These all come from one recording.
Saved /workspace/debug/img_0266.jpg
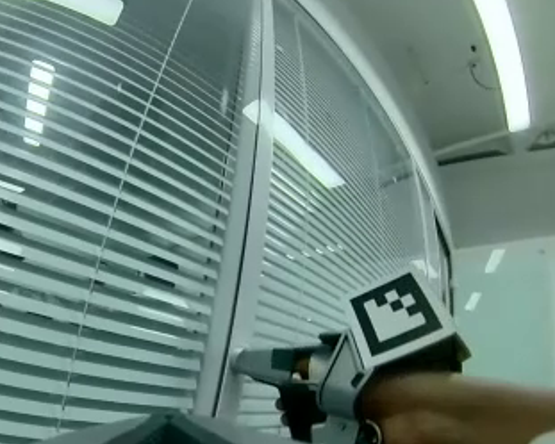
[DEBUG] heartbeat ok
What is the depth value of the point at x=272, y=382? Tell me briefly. Around 22.5 cm.
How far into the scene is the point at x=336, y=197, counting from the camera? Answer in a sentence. It's about 65.3 cm away.
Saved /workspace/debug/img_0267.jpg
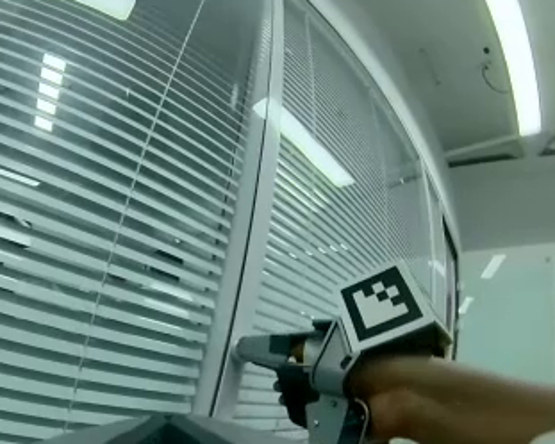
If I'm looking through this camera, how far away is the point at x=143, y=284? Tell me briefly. Roughly 26.0 cm from the viewpoint.
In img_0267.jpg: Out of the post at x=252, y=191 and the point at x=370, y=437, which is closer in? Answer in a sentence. The point at x=370, y=437 is closest.
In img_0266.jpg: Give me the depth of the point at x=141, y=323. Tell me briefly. 23.5 cm, roughly.
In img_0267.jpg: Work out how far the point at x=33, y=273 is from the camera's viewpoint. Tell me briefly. Looks like 17.5 cm.
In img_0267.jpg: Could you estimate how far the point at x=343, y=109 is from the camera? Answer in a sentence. The point at x=343, y=109 sits about 84.4 cm away.
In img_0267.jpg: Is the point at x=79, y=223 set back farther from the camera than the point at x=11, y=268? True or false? true
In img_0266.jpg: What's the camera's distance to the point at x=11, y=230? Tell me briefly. Roughly 16.0 cm.
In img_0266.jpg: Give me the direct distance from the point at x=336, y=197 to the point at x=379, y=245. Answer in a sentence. I'd say 24.5 cm.
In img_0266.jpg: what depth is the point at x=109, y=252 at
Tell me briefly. Maybe 22.7 cm.
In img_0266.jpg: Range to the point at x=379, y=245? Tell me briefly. Approximately 80.4 cm.
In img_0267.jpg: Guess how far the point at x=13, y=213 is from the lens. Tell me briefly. Depth: 17.3 cm.
